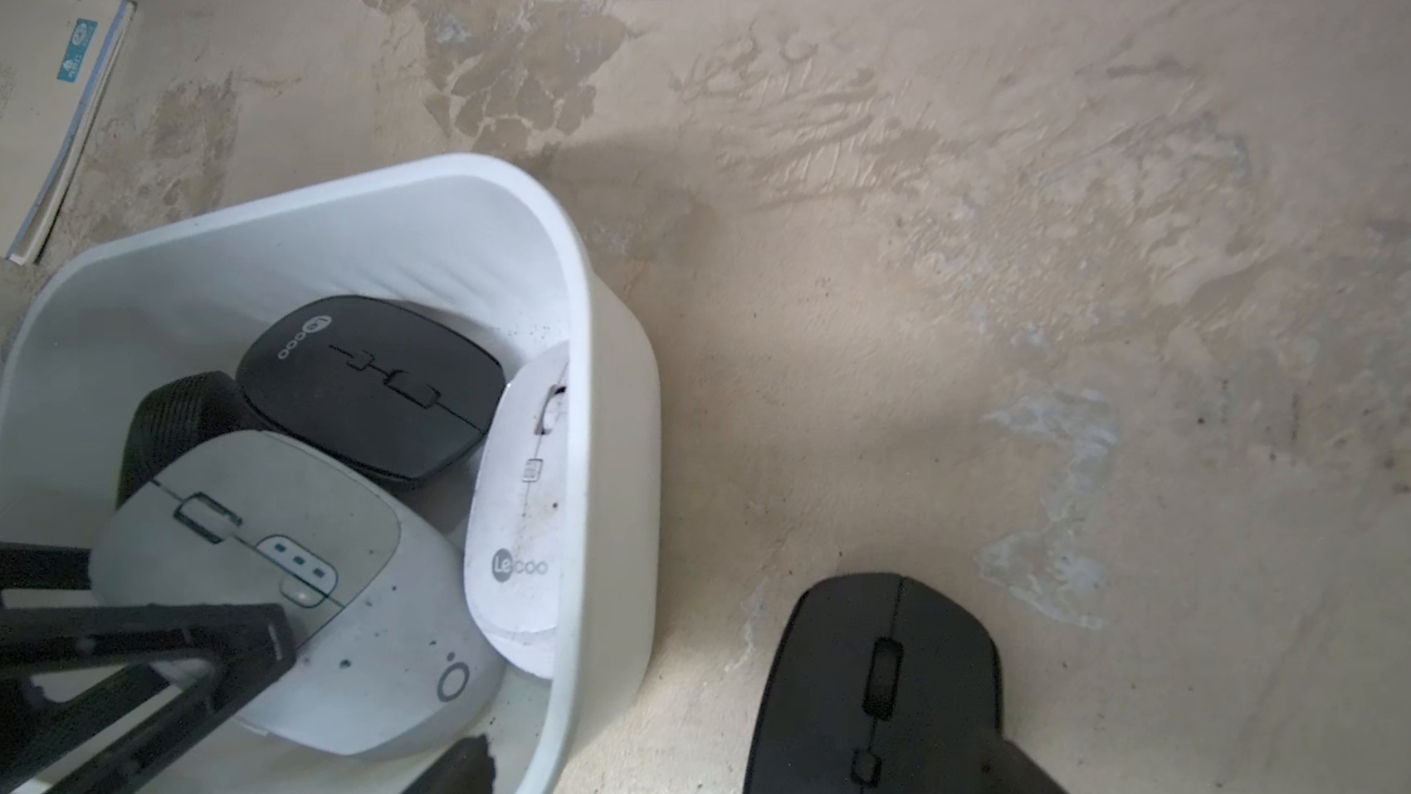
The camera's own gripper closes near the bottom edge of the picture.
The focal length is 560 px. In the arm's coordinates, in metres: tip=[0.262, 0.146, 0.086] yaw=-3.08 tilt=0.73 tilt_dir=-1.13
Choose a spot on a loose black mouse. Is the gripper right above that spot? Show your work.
Loose black mouse: pixel (867, 742)
Spot straight below the gripper: (797, 713)
Gap right in the picture ≈ 0.017 m
Gap up in the picture ≈ -0.005 m
Picture right, in the arm's axes = (cos(yaw), sin(yaw)) = (cos(-3.08), sin(-3.08)) = (-0.998, -0.062)
Picture up, in the arm's axes = (-sin(yaw), cos(yaw)) = (0.062, -0.998)
Move = gap right × picture right + gap up × picture up = 0.017 × (-0.998, -0.062) + (-0.005) × (0.062, -0.998) = (-0.017, 0.004) m
Goal = tip + move = (0.262, 0.146) + (-0.017, 0.004) = (0.245, 0.150) m
Length of the move = √((-0.017)² + 0.004²) = 0.017 m
Lined up (within 0.02 m)? 0.017 < 0.02, so yes
